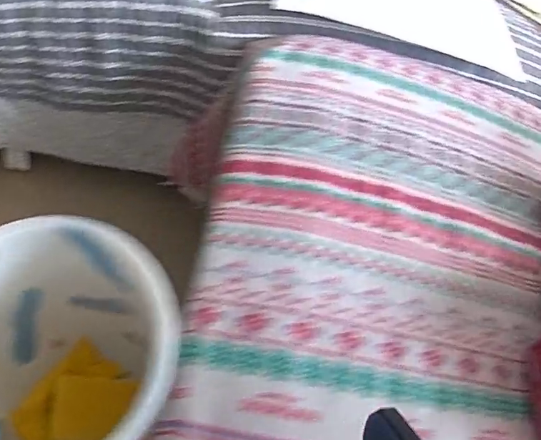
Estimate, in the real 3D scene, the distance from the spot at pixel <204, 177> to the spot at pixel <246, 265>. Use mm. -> 290 millimeters
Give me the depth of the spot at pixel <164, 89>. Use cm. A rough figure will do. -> 53 centimeters
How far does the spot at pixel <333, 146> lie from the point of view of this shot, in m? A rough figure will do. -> 0.35 meters
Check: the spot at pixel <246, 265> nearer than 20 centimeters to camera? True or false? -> false
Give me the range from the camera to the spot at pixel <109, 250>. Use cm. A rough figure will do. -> 27 centimeters
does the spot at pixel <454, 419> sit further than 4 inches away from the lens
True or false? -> true
